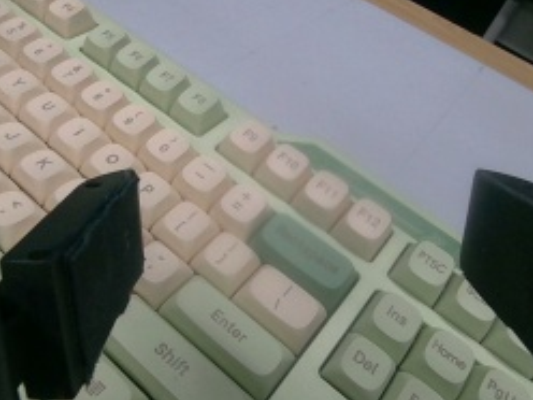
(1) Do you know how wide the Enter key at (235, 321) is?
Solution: 16 mm
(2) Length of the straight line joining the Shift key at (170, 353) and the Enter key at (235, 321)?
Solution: 21 mm
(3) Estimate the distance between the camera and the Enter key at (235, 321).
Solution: 141 mm
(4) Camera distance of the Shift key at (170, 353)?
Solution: 131 mm
